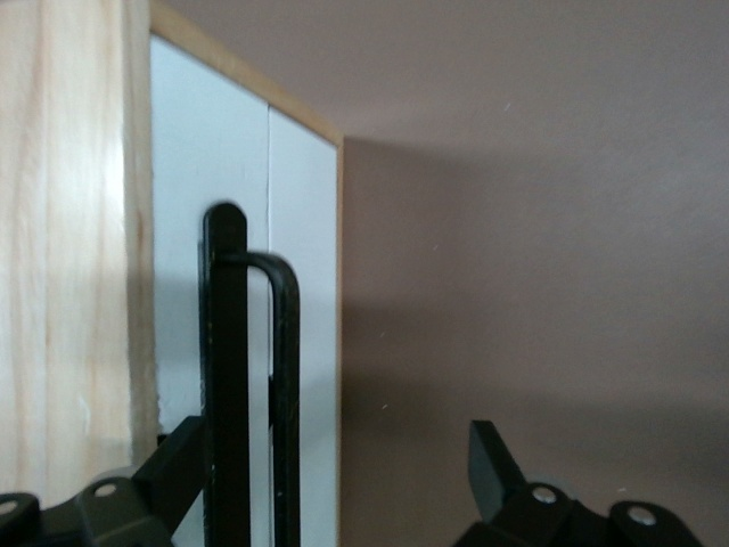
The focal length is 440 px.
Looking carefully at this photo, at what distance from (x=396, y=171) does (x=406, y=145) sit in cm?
2.0

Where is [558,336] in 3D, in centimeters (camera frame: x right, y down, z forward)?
(12.9, 4.0, 29.9)

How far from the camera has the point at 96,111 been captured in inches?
5.45

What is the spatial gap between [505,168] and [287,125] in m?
0.151

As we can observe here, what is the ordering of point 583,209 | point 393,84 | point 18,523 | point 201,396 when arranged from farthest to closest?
1. point 393,84
2. point 583,209
3. point 201,396
4. point 18,523

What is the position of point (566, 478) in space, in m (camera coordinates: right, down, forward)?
(0.137, 0.138, 0.302)

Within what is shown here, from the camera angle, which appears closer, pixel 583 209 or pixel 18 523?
pixel 18 523

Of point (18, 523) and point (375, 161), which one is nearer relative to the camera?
point (18, 523)

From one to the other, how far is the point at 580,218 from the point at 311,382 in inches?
8.13

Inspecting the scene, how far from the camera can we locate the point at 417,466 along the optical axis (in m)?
0.332

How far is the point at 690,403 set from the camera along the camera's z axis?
0.911 feet

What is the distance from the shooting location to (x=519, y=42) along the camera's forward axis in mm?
294

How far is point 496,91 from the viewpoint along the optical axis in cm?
30.0

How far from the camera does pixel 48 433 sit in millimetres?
153

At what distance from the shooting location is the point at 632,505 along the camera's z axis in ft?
0.333

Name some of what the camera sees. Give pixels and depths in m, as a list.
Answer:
- handle [283,389]: 0.177 m

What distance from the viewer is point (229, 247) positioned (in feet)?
0.598

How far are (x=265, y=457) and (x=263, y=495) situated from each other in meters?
0.017
